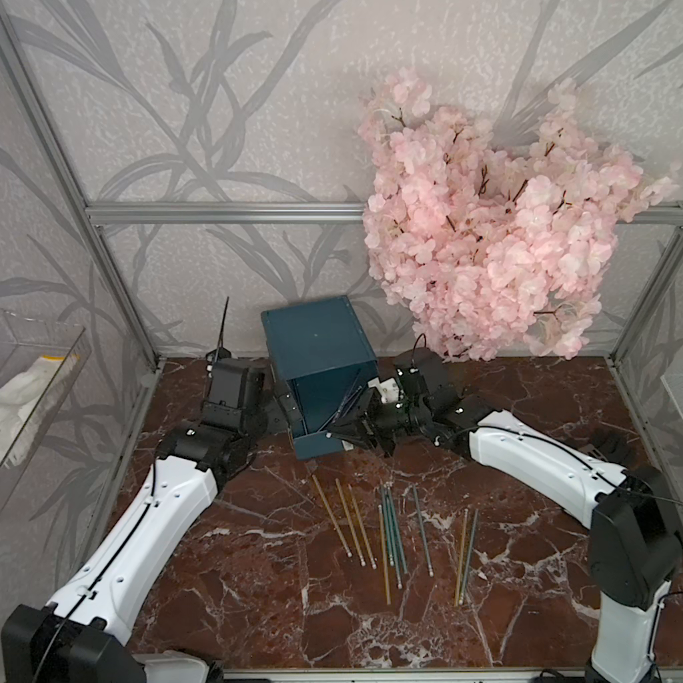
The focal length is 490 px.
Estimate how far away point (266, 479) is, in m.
1.014
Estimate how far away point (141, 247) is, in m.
1.037
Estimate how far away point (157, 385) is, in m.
1.191
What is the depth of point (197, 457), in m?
0.532
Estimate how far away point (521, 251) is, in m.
0.622
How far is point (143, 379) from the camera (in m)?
1.231
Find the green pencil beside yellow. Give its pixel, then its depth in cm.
(463, 591), 86.0 cm
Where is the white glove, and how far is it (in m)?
(11, 418), 0.690 m
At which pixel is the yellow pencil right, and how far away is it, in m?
(466, 512), 0.960 m
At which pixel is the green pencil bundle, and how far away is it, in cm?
(393, 525), 93.7 cm
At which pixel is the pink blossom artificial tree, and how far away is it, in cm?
(487, 254), 63.5 cm
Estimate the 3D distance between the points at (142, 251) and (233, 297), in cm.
20.9
